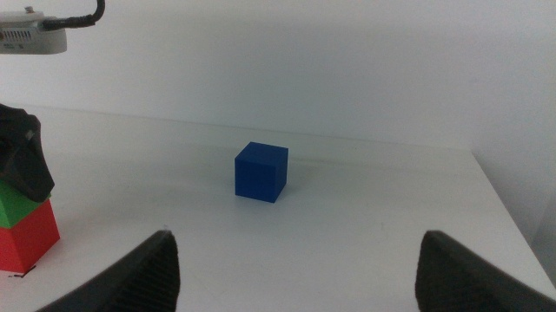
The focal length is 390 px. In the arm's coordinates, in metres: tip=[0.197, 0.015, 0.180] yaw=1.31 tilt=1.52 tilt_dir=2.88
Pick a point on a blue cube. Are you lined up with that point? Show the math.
Blue cube: pixel (261, 172)
Where the gripper would land if lowered vertically: below the image
Error right in the image ≈ -0.022 m
Error up in the image ≈ 0.308 m
Image right, in the arm's axes = (cos(yaw), sin(yaw)) = (cos(1.31), sin(1.31)) = (0.258, 0.966)
Image up, in the arm's axes = (-sin(yaw), cos(yaw)) = (-0.966, 0.258)
Move = error right × image right + error up × image up = -0.022 × (0.258, 0.966) + 0.308 × (-0.966, 0.258) = (-0.303, 0.058) m
Goal = tip + move = (0.197, 0.015) + (-0.303, 0.058) = (-0.106, 0.073) m
Distance to move = √((-0.303)² + 0.058²) = 0.309 m
Lined up (within 0.02 m)? 0.309 ≥ 0.02, so no
